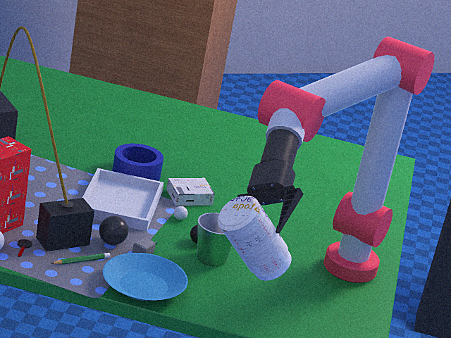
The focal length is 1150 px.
Depth comparison of the ball at x=180, y=213 and the jar at x=254, y=237: the farther is the ball.
Between the charger at x=144, y=246 and the surface at x=63, y=220, the distance is 0.16 m.
In the comparison between the pencil at x=82, y=258 and the surface at x=342, y=118, the closer to the camera is the pencil at x=82, y=258.
